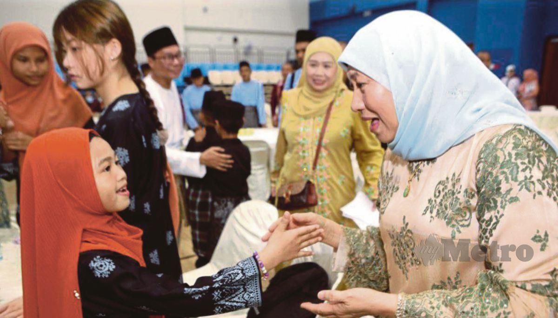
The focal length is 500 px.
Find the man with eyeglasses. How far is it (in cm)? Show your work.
Position in the image: (175, 112)
Edges: (153, 32), (183, 214)
Size in pixels = sqrt((183 - 153)**2 + (214 - 32)**2) = 184 px
Real size ~ 104.4 cm
Depth = focal length * real size / size in pixels = 500 * 104.4 / 184 = 283.7 cm
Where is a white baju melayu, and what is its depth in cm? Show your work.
Position in the image: (173, 130)
Edges: (150, 75), (193, 176)
Size in pixels = sqrt((193 - 150)**2 + (176 - 75)**2) = 110 px
Real size ~ 62.0 cm
Depth = focal length * real size / size in pixels = 500 * 62.0 / 110 = 281.8 cm
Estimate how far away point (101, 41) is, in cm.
163.8
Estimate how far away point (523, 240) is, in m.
1.18
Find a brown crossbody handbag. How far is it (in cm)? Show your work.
Position in the image: (303, 187)
Edges: (287, 209), (334, 99)
Size in pixels = sqrt((334 - 287)**2 + (209 - 99)**2) = 120 px
Real size ~ 54.2 cm
Depth = focal length * real size / size in pixels = 500 * 54.2 / 120 = 225.8 cm
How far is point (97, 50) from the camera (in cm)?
164.0
